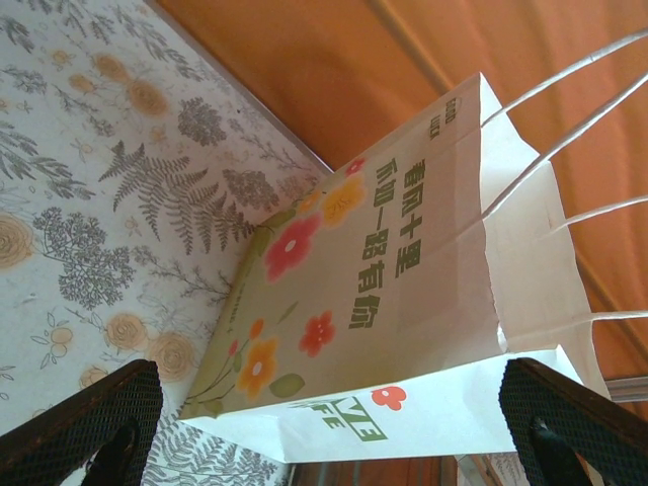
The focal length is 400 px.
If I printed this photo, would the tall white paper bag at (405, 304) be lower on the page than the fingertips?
Nope.
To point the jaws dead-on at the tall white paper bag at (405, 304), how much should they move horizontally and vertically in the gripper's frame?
In the tool frame, pointing the fingers straight at the tall white paper bag at (405, 304) calls for a shift of 0.036m right and 0.039m down.
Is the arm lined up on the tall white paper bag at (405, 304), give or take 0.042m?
nope
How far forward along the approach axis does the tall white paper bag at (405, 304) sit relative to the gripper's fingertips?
The axial distance from the jaws to the tall white paper bag at (405, 304) is 0.087m.
